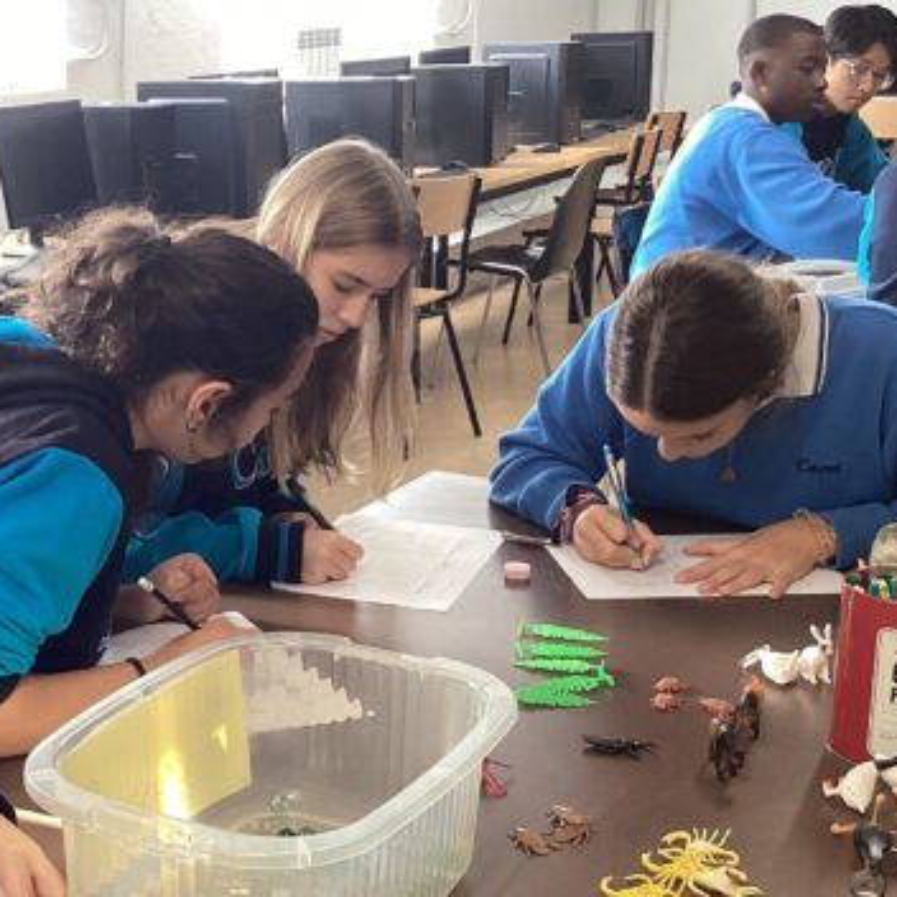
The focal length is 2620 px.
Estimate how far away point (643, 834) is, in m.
1.78
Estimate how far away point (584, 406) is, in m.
2.71
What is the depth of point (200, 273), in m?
2.15
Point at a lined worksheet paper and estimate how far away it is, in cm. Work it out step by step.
Position in the image: (663, 574)
Endpoints: (561, 569), (839, 579)
Size in pixels = sqrt((839 - 561)^2 + (579 - 569)^2) = 278 px
Physical size ≈ 25.0 cm
Depth = focal length * physical size / size in pixels = 2620 * 25.0 / 278 = 235.6 cm
